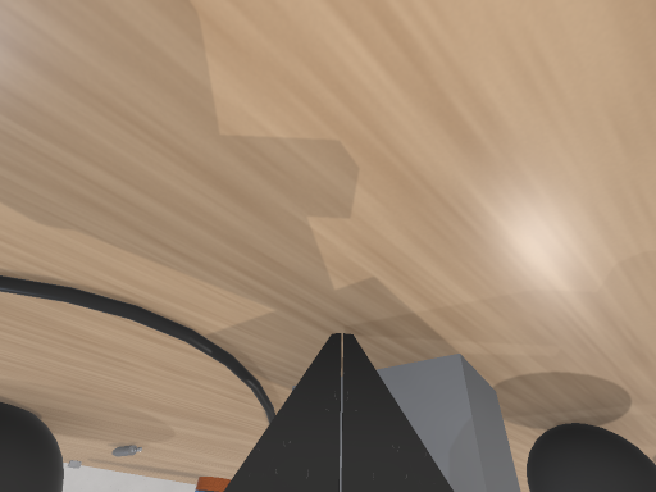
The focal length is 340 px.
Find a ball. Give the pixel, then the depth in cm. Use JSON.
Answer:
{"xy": [587, 461], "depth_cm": 14.9}

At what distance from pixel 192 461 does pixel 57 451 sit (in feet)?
0.539

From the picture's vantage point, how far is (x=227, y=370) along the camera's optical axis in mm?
157

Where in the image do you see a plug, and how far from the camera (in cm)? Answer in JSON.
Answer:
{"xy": [126, 450], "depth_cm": 31.5}

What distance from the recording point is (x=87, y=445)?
33.8 cm

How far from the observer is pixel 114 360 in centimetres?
15.8

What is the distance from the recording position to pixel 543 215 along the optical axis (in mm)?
74

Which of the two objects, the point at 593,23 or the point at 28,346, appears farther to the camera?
the point at 28,346

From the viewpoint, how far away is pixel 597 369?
5.05 inches

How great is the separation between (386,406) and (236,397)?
12.3cm

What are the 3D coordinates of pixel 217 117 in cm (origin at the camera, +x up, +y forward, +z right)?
(2.4, 6.2, -2.0)

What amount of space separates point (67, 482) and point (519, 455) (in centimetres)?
62.6

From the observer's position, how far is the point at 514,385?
14.5cm

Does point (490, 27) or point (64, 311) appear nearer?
point (490, 27)

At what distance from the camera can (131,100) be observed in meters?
0.061

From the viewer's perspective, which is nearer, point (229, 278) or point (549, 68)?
point (549, 68)

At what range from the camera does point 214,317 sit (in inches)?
4.68

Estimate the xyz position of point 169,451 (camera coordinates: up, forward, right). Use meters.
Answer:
(-0.202, 0.332, -0.155)

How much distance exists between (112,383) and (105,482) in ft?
1.709
